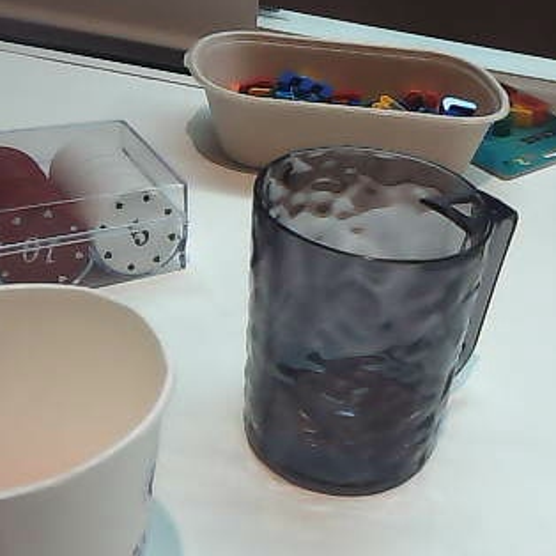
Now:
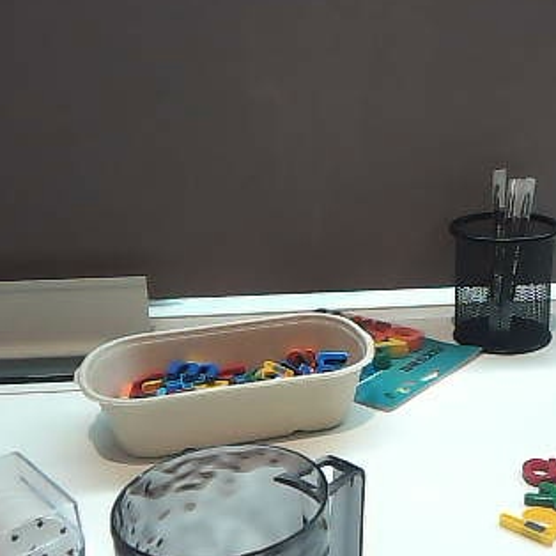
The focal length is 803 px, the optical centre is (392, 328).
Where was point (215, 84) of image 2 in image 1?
out of view
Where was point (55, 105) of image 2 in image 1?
out of view
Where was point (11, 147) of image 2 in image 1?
out of view
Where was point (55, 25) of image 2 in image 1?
out of view
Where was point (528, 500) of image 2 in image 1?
out of view
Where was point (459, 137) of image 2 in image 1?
out of view
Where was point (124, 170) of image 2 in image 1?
out of view
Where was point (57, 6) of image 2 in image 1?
out of view
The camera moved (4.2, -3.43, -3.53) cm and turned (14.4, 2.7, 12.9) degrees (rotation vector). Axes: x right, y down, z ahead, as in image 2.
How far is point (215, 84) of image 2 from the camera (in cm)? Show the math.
Same point in image 1: out of view, so can't triangulate
Estimated depth ≈ 66.8 cm
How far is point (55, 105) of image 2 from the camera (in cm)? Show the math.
Same point in image 1: out of view, so can't triangulate
Estimated depth ≈ 66.6 cm
